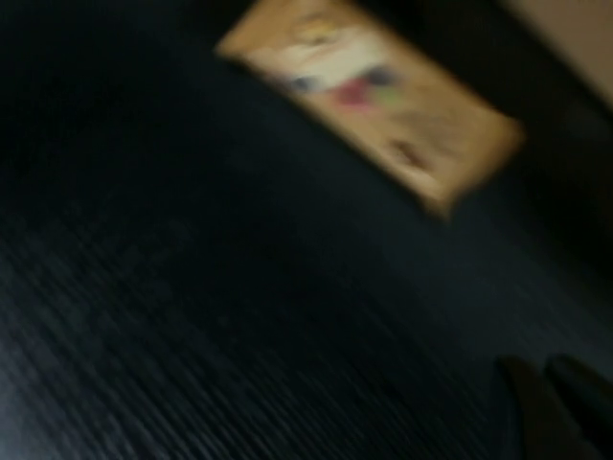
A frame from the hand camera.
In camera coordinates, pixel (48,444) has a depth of 25.3 centimeters.
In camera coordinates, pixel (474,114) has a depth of 31.2 centimeters.
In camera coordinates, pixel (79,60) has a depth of 30.2 centimeters.
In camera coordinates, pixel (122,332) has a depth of 27.0 centimeters.
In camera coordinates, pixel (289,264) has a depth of 28.6 centimeters.
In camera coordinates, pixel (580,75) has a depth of 31.4 centimeters.
